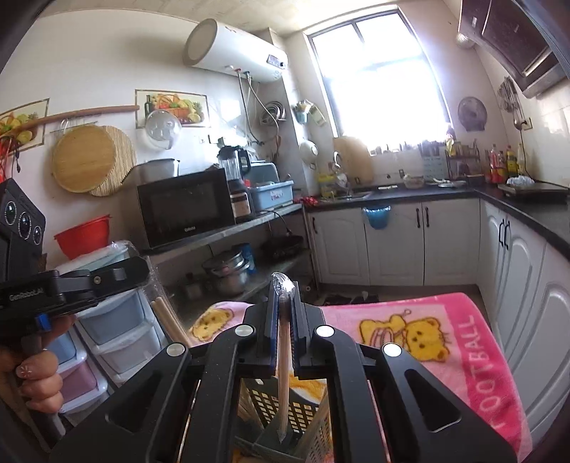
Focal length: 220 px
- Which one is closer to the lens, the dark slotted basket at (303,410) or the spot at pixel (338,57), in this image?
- The dark slotted basket at (303,410).
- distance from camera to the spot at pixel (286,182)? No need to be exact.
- 5 ft.
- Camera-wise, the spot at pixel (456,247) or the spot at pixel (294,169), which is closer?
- The spot at pixel (456,247).
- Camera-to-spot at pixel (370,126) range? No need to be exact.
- 6 ft.
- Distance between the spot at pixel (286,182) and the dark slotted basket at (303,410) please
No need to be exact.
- 5 ft.
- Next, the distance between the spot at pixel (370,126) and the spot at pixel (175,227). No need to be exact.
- 6 ft.
